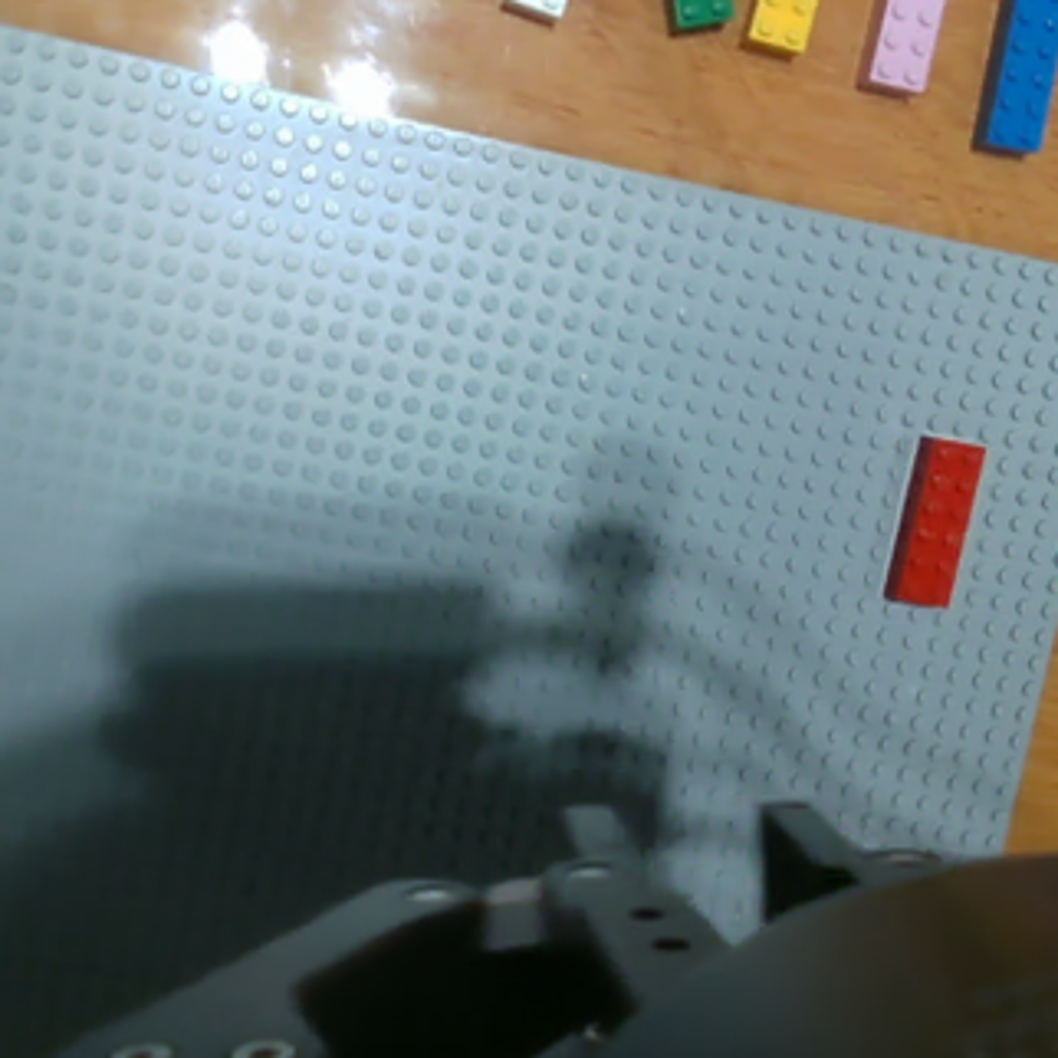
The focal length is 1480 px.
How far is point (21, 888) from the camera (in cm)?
41.5
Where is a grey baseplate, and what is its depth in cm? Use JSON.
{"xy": [188, 395], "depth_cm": 40.5}
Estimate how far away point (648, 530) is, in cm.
42.6
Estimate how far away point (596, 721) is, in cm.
42.9
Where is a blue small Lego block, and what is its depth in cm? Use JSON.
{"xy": [1026, 64], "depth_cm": 41.5}
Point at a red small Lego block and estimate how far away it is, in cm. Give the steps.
Position in the image: (931, 520)
Edge pixels: (915, 602), (953, 443)
Span in pixels = sqrt((953 - 915)^2 + (602 - 443)^2) = 163 px
Physical span: about 4.7 cm
Depth = focal length * physical span / span in pixels = 1480 * 4.7 / 163 = 42.7 cm
